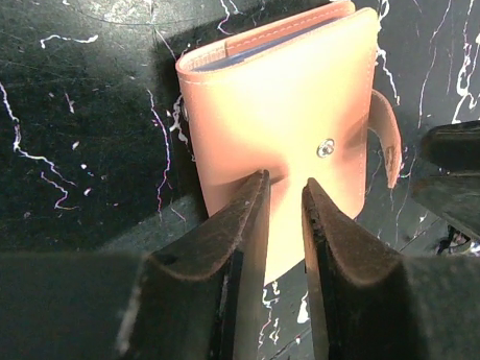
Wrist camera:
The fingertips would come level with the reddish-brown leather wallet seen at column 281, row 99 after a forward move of 0.01 m.
